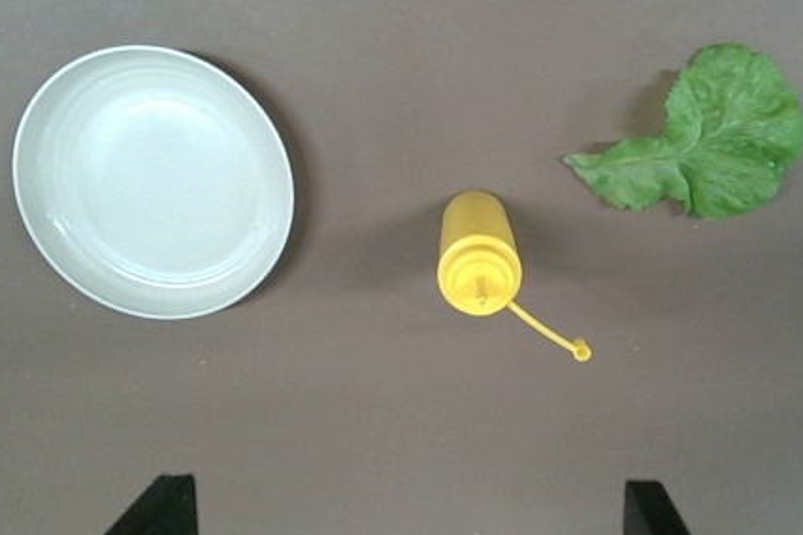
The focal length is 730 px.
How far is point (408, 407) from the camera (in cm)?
58.9
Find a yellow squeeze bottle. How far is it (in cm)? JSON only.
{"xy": [479, 255], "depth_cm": 40.4}
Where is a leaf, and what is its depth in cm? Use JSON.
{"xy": [726, 151], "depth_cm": 52.0}
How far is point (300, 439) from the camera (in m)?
0.596
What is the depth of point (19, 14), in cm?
50.8
